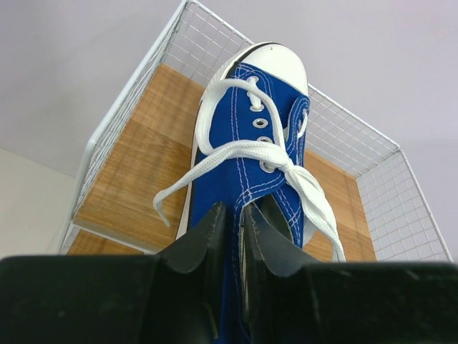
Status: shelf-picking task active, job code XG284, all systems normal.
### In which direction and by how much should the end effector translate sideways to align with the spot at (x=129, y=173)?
For the spot at (x=129, y=173): 7.3cm left.

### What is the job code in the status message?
The job code is XG284.

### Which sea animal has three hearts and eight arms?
The octopus has three hearts and eight arms.

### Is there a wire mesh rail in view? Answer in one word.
Yes

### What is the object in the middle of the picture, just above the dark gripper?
A blue shoe with white laces

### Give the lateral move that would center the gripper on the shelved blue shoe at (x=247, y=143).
About 0.7cm right.

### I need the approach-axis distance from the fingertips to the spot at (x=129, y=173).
4.3cm along the approach axis.

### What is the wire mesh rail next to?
The wire mesh rail is next to the brown wooden boards, along their edges.

